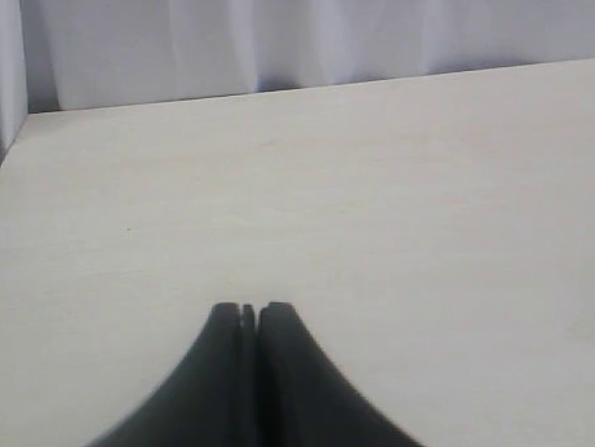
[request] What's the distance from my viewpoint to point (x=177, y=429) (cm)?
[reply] 7.3 centimetres
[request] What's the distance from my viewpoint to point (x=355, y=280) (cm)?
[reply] 41.4 centimetres
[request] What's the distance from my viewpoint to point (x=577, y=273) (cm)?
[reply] 40.6 centimetres
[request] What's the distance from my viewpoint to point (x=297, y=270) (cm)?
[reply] 42.6 centimetres
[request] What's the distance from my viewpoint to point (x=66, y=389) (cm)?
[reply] 35.6 centimetres
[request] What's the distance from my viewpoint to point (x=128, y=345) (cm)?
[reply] 38.1 centimetres
